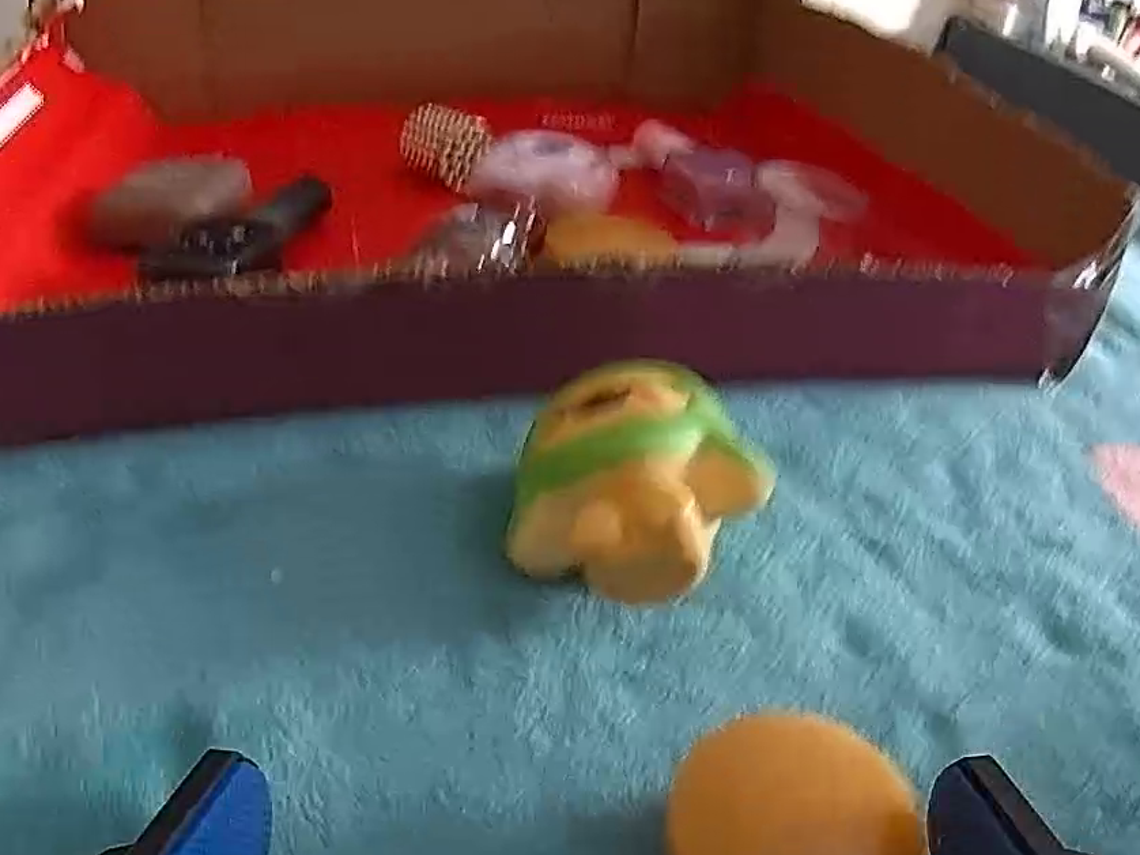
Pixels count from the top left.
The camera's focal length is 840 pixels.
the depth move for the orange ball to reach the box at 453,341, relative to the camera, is farther
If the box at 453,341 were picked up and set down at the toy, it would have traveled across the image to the right.
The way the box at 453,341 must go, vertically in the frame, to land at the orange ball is down.
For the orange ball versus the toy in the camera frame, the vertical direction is down.
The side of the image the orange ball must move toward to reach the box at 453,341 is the left.
